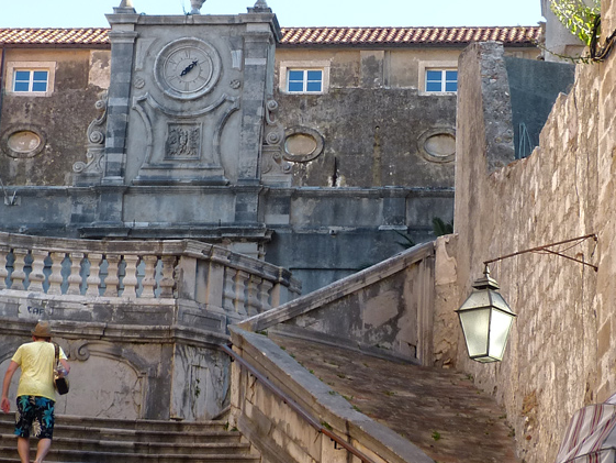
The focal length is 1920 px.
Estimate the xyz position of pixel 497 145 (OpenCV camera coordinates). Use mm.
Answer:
(1981, -893, 20032)

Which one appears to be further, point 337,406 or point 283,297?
point 283,297

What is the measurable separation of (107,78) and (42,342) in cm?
3317

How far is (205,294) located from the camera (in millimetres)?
22365

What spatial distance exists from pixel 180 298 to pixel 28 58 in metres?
28.0

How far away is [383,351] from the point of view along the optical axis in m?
20.8

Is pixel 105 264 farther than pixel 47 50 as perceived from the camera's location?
No

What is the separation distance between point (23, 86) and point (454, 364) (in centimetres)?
3014

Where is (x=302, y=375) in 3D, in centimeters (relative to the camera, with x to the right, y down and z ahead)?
(-5, 126, 1685)

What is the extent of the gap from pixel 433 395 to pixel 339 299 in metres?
2.90

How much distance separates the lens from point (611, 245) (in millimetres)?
13155

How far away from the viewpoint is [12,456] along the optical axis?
661 inches

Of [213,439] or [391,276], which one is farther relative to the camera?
[391,276]

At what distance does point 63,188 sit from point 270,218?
3352 mm

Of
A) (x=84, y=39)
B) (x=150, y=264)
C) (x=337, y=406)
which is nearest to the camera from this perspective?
(x=337, y=406)

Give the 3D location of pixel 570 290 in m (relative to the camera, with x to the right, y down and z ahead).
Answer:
(2.03, 0.46, 14.86)

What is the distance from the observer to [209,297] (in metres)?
22.4

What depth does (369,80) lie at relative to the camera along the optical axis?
4708cm

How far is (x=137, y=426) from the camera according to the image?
691 inches

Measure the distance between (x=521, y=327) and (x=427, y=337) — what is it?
4018mm

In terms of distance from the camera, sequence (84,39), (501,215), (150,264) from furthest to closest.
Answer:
(84,39) > (150,264) > (501,215)

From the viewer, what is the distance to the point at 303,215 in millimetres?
29176

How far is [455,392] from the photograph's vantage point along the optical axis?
18.7 m
